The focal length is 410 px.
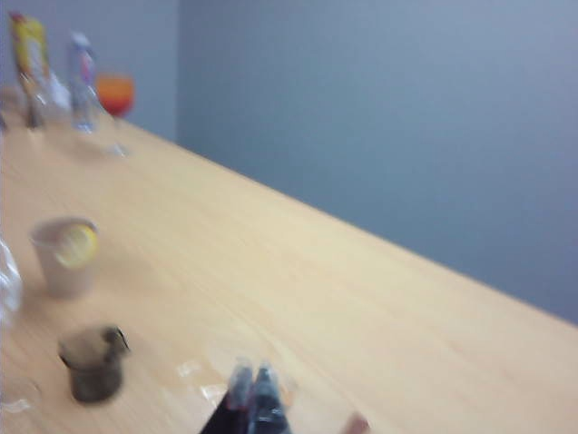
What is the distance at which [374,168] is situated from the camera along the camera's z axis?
185.3cm

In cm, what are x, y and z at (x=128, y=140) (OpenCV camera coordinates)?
(-41.3, -19.7, 107.0)

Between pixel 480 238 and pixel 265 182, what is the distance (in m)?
1.16

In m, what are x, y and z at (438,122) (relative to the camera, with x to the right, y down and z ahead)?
(0.584, -0.370, 1.606)

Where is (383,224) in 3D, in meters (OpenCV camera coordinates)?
(0.440, 0.036, 1.916)

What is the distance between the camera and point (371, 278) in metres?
0.69

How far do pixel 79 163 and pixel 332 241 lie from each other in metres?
0.58

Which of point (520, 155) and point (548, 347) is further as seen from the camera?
point (520, 155)

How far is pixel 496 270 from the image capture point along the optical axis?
1643 mm

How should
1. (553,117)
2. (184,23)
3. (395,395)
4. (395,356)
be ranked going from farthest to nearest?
(184,23) → (553,117) → (395,356) → (395,395)

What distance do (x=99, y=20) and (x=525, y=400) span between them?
7.553 ft

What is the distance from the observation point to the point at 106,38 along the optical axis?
6.949 ft

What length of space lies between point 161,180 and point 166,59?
72.55 inches

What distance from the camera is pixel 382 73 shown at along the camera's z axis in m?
1.69

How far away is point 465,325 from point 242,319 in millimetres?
331

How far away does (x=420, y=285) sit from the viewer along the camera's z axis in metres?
0.69

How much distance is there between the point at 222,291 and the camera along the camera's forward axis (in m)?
0.60

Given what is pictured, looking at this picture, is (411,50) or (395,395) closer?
(395,395)

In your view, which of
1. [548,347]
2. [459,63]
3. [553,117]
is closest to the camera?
[548,347]

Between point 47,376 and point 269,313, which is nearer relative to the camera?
point 47,376

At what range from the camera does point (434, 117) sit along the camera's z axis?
161.2 cm

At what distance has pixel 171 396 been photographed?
44.6 cm

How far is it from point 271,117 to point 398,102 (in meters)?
0.71
